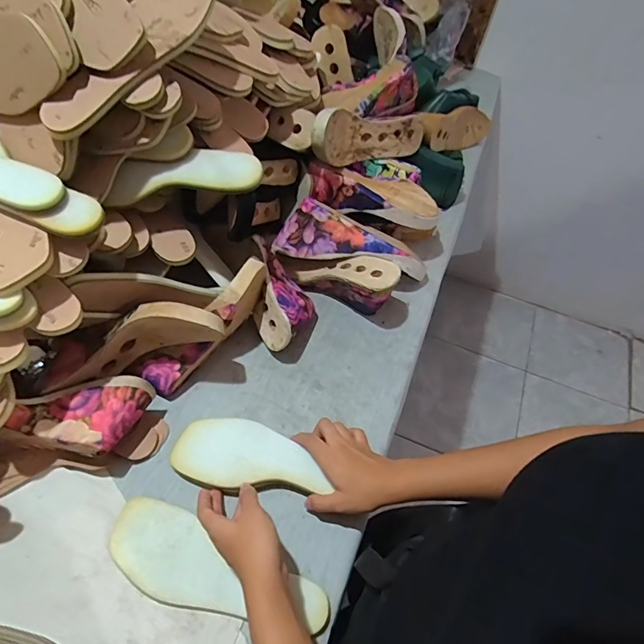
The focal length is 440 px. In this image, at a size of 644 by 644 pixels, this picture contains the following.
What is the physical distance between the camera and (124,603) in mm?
455

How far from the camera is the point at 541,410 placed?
1488 mm

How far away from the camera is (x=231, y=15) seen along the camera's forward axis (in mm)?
597

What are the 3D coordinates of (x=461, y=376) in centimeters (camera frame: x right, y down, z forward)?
(48.1, 18.9, 150.6)

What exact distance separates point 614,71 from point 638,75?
64 millimetres

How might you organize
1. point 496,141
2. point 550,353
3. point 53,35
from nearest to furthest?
1. point 53,35
2. point 496,141
3. point 550,353

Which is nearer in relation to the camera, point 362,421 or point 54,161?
point 54,161

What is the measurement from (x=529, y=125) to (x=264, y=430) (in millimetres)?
1226

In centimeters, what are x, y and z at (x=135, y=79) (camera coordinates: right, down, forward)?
(-19.7, -25.7, 46.2)

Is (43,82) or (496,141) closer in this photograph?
(43,82)

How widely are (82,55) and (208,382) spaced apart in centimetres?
39.9

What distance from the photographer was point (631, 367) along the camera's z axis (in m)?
1.614

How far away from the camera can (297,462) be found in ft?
1.733

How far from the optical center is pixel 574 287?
5.629 ft

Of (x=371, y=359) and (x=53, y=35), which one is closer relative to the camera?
(x=53, y=35)

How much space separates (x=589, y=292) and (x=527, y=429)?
652 mm

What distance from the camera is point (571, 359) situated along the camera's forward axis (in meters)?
1.609

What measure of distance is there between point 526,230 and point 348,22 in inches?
41.79

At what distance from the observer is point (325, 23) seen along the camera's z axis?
790 millimetres

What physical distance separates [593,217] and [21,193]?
1.686 metres

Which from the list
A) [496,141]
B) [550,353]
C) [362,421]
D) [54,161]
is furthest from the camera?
[550,353]

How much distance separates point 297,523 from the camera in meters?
0.513

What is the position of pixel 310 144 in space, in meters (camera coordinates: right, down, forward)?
(-0.017, -0.266, 0.655)
